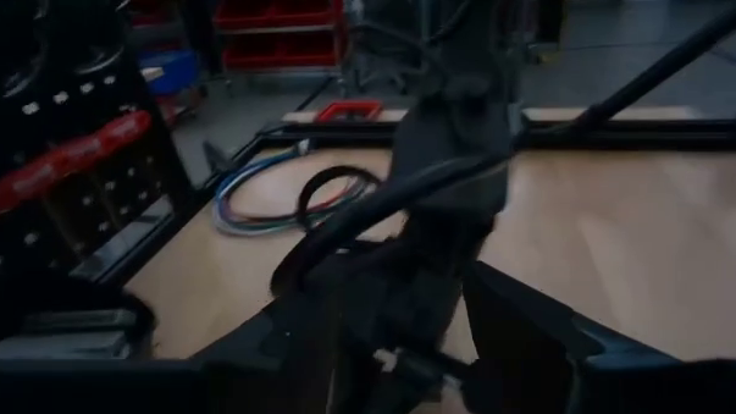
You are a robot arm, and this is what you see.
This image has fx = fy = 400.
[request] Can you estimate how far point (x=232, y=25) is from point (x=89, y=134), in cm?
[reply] Around 351 centimeters
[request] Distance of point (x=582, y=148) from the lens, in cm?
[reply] Around 57 centimeters
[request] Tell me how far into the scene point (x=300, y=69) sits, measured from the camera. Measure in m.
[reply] Around 3.50 meters
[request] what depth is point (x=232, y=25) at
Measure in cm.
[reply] Around 343 centimeters
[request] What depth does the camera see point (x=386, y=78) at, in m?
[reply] Around 3.60 meters
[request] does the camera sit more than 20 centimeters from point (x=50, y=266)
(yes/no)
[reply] Yes
